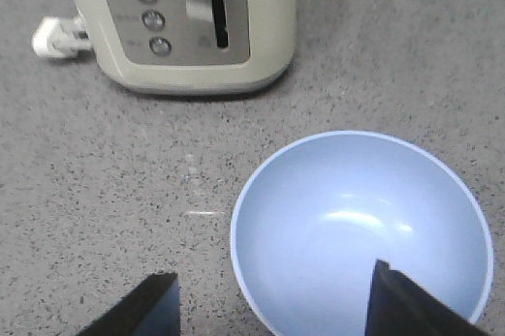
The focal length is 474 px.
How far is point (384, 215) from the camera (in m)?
0.30
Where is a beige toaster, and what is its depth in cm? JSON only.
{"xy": [188, 31], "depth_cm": 30.0}
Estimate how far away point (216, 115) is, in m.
0.36
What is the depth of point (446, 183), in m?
0.27
